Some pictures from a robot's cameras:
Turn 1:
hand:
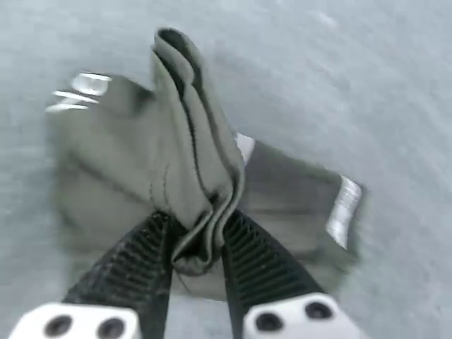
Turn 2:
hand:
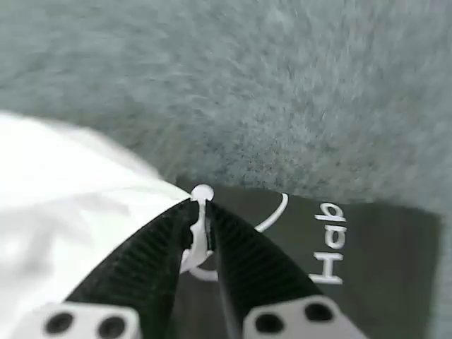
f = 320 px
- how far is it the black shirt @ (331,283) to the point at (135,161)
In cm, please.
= 13.3
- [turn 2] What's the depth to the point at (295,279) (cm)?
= 9.1
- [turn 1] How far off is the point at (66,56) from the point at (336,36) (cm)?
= 20.0
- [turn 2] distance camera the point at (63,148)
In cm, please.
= 16.4
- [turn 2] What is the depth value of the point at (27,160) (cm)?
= 16.1
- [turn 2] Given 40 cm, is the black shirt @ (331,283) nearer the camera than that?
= Yes.
